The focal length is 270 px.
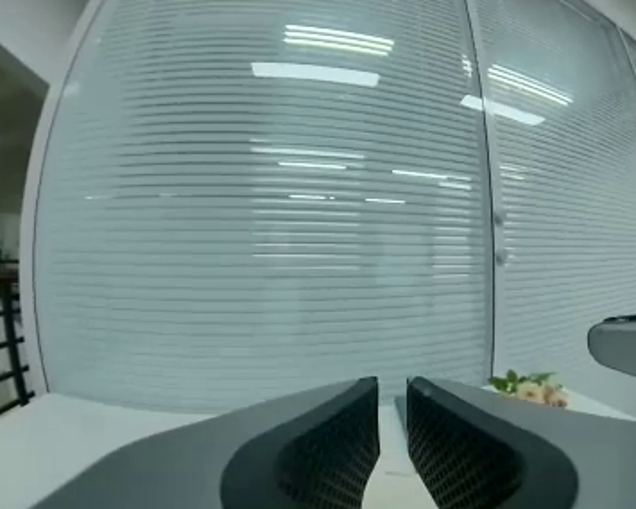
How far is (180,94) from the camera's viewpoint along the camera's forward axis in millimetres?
552

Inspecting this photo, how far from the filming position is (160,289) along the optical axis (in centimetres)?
53.8

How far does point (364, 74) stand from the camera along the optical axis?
562 mm

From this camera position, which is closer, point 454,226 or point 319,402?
point 319,402

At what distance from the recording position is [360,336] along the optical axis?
0.545 meters

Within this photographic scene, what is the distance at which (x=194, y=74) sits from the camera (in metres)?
0.554

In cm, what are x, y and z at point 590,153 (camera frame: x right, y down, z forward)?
(88.9, -34.9, 56.9)

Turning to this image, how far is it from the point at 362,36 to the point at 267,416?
2.549ft

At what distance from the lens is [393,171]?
0.557 meters

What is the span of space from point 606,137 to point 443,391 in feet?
3.977

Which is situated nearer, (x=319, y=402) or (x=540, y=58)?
(x=319, y=402)

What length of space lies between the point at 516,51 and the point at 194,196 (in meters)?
1.008

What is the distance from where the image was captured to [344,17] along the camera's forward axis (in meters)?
0.564

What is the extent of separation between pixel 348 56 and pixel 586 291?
3.159 ft

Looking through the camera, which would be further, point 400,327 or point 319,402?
point 400,327

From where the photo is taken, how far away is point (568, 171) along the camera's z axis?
56.4 cm

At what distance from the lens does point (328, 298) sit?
54.7 cm

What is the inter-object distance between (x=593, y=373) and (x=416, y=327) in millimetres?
703

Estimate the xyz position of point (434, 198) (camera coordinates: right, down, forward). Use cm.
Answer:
(25.8, -12.9, 55.8)

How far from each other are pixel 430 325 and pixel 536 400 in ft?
0.877

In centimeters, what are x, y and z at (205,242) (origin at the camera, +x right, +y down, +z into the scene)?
(-22.5, -2.2, 54.4)
